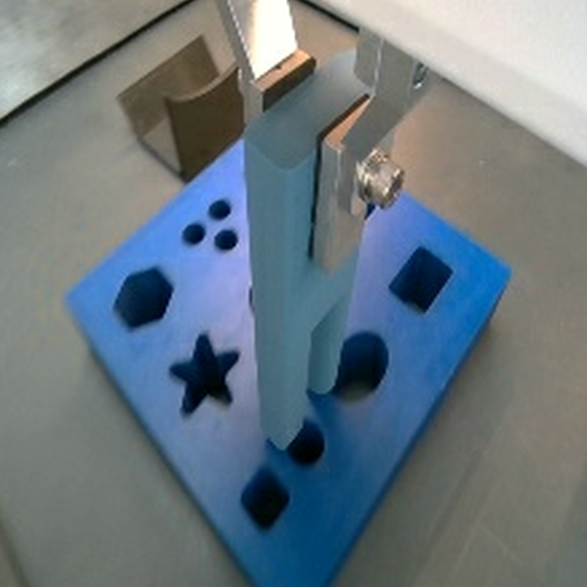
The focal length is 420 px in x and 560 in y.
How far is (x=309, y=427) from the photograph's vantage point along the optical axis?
0.833 ft

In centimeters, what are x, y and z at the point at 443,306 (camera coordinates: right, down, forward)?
(10.1, 0.7, 28.6)

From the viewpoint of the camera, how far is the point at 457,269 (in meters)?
0.301

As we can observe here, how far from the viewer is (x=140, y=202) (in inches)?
16.38

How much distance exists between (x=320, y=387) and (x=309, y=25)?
0.445 meters

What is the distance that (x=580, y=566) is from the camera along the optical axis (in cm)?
25.5

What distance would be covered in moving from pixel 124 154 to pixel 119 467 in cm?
27.1

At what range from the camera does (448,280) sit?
11.67 inches

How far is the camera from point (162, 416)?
0.253m

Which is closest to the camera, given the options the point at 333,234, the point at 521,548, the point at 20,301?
the point at 333,234

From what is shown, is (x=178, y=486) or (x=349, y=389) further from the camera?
(x=349, y=389)

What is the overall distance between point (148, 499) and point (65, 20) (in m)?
0.473

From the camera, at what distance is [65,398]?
1.036 feet

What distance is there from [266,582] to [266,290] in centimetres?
12.4

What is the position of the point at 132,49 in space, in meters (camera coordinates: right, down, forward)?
(-0.215, -0.244, 0.554)

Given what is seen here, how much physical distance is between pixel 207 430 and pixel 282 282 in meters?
0.132

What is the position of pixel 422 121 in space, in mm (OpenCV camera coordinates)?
(140, -140, 463)

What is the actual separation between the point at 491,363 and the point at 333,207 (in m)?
0.253

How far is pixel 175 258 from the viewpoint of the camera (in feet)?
1.025

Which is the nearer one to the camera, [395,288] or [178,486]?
[178,486]

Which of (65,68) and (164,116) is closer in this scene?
(164,116)

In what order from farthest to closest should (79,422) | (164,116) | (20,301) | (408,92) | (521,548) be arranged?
(164,116) > (20,301) > (79,422) > (521,548) > (408,92)

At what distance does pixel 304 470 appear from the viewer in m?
0.236
